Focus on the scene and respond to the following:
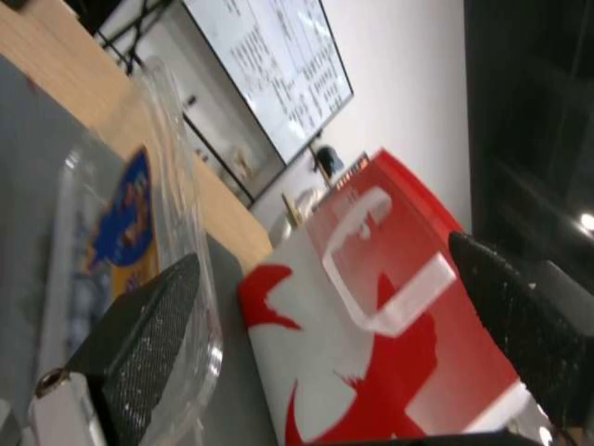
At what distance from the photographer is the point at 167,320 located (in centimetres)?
9.3

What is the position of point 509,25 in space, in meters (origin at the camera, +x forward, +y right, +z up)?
(3.231, 2.315, 1.626)

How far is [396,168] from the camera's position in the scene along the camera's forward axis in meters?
0.406

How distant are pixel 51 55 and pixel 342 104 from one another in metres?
3.021

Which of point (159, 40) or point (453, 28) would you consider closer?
point (159, 40)

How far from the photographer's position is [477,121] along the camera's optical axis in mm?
3912

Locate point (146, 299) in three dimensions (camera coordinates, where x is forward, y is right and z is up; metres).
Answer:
(0.088, -0.044, -0.016)

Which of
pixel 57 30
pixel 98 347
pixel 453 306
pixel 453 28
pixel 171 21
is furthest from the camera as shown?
pixel 453 28

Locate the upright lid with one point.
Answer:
(167,204)

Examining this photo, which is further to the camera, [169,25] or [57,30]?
[169,25]

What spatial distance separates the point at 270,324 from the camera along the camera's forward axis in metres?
0.417

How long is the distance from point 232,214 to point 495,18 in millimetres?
3841

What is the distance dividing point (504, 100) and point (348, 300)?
437.6cm

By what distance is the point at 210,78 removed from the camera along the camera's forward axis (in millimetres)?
2788

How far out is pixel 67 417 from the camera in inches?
2.36

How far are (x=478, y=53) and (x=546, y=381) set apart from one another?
13.766ft

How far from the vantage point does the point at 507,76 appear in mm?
3505

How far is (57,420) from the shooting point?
6.0 cm
